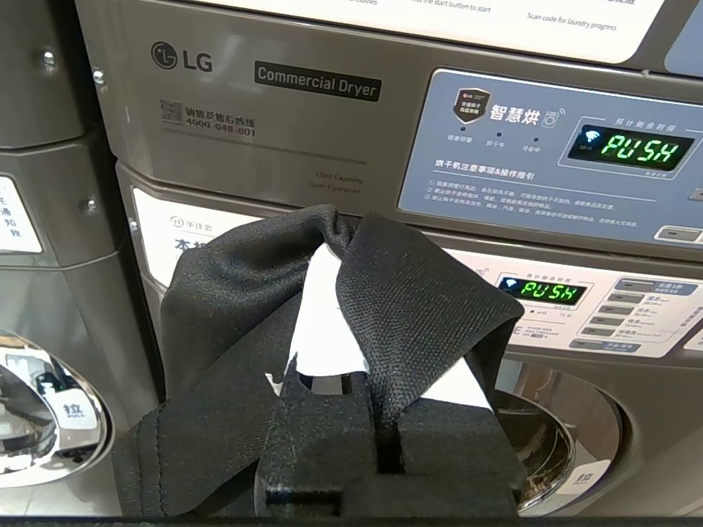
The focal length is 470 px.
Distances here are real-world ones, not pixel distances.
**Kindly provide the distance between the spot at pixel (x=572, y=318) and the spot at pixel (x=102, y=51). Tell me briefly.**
414mm

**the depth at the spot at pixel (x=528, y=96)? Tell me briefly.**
Looks like 280mm.

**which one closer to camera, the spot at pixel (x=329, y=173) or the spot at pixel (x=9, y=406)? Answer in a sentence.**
The closer one is the spot at pixel (x=329, y=173).

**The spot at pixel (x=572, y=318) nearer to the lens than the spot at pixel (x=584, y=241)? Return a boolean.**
false

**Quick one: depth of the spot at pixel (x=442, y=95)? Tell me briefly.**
Roughly 280mm from the viewpoint.

